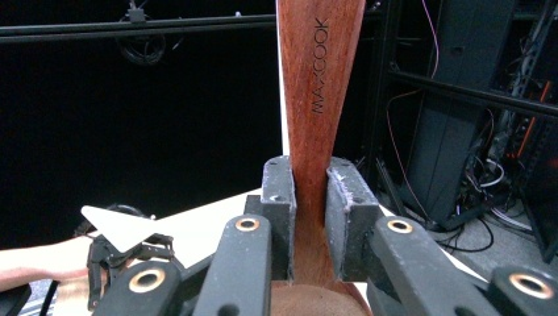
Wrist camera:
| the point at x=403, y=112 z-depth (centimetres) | 128 |
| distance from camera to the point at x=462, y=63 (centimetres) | 106 |
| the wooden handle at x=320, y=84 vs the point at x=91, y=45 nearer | wooden handle at x=320, y=84 |
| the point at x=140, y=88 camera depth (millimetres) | 932 |
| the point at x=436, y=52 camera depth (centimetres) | 112 |
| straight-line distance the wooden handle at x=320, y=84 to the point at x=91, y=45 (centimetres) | 99 |
